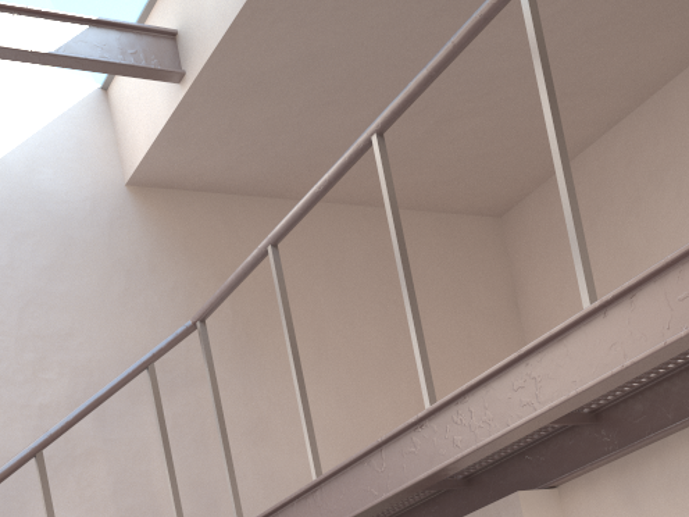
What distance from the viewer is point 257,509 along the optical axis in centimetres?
666

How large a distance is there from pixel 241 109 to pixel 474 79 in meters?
1.12

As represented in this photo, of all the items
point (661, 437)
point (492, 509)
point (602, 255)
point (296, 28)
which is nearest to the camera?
point (661, 437)

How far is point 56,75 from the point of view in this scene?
718cm

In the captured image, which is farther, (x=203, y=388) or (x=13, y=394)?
(x=203, y=388)

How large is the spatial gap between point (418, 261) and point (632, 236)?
1320 mm

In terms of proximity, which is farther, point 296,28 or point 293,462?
point 293,462

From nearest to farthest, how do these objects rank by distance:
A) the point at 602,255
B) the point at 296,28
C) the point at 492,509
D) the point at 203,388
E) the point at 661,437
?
the point at 661,437 < the point at 492,509 < the point at 296,28 < the point at 203,388 < the point at 602,255

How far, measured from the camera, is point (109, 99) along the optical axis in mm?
7261

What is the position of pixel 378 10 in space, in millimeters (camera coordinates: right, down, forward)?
(168, -997, 5997)

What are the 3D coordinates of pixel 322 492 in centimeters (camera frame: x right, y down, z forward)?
(-10, 85, 482)

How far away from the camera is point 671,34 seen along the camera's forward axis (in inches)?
257

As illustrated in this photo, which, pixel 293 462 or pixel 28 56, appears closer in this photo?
pixel 28 56

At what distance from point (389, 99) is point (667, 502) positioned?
10.1 ft

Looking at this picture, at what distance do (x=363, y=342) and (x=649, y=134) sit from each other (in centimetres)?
190

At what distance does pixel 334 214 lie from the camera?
7641 mm

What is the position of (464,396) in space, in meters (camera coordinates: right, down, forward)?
(0.36, 0.40, 4.00)

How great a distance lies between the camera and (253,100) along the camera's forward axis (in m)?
6.53

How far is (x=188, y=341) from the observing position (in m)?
6.89

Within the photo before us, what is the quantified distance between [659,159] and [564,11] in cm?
114

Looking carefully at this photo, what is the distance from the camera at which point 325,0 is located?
19.3 ft

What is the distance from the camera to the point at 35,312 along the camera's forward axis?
6.58 m

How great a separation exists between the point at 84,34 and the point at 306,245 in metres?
1.72
